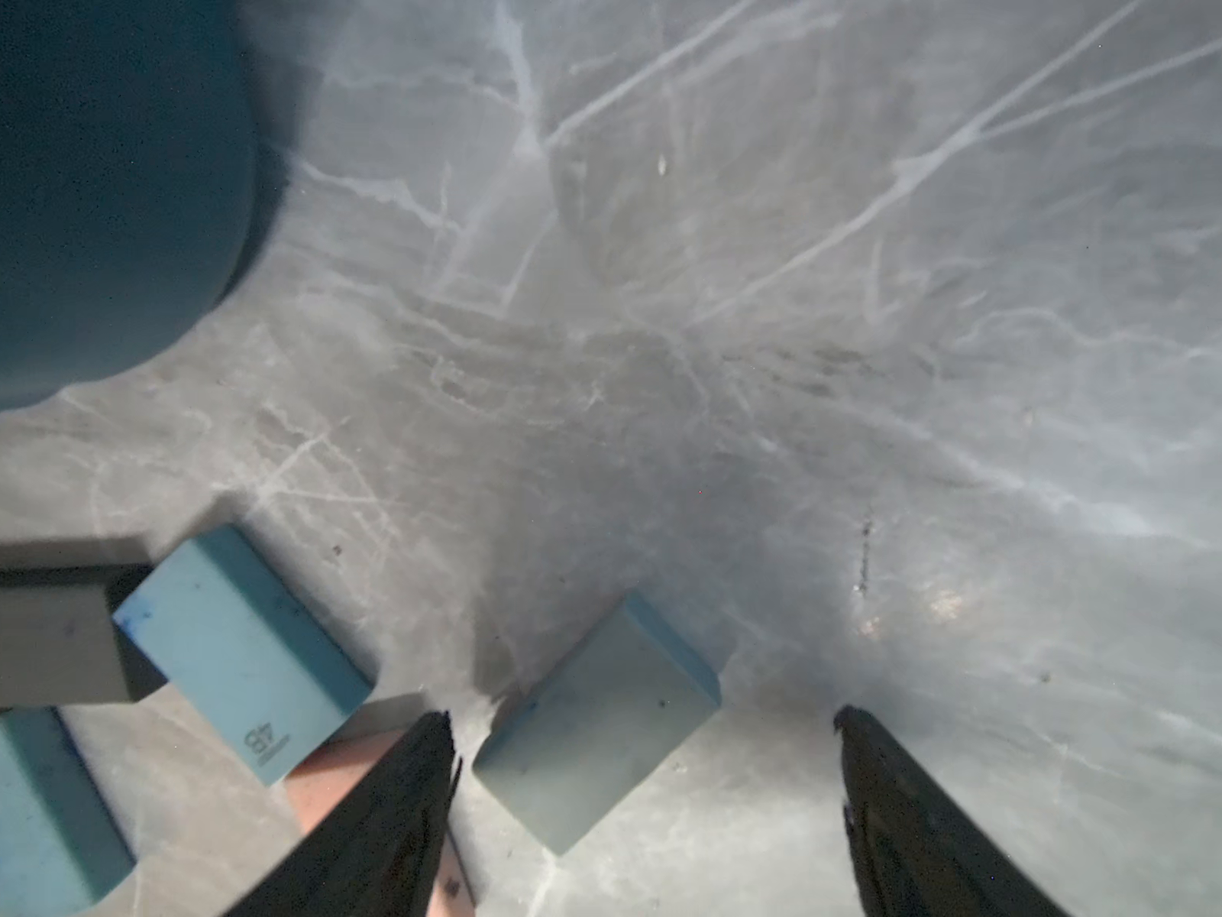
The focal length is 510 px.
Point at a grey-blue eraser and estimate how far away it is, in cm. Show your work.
Position in the image: (628, 695)
Opposite edges: (510, 811), (683, 641)
Size in the image = sqrt((683 - 510)^2 + (811 - 641)^2) = 243 px
True size: about 4.6 cm
Distance from the camera = focal length * true size / size in the image = 510 * 4.6 / 243 = 9.7 cm
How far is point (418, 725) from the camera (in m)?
0.088
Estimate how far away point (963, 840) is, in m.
0.064
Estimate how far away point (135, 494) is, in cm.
10.7
